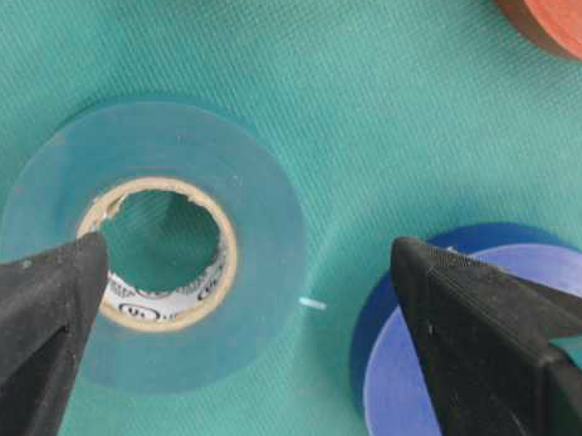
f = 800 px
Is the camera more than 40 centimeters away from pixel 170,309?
no

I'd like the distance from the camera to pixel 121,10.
0.188 meters

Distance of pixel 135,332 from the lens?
0.192 meters

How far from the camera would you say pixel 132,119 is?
0.179 meters

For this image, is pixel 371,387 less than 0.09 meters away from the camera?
no

